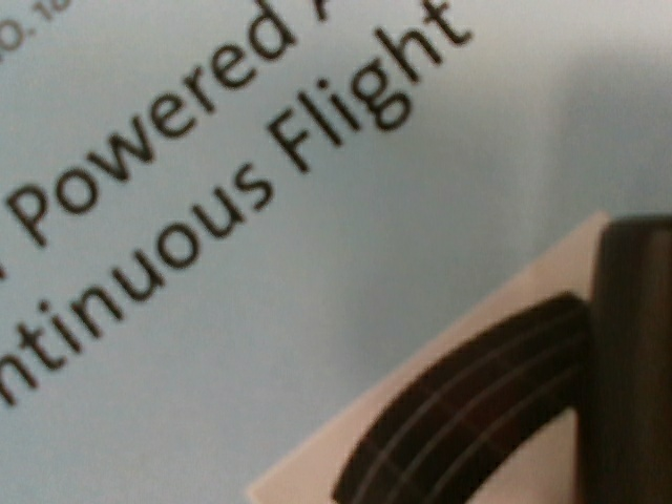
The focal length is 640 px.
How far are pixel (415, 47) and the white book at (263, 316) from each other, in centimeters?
About 2.8 cm
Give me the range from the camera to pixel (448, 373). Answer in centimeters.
About 5.8 cm
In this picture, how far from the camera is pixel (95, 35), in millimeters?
About 59 mm
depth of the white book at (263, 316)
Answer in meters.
About 0.059 m
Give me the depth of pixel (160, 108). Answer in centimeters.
About 5.9 cm
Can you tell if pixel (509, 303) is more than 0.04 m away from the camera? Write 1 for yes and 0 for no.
1
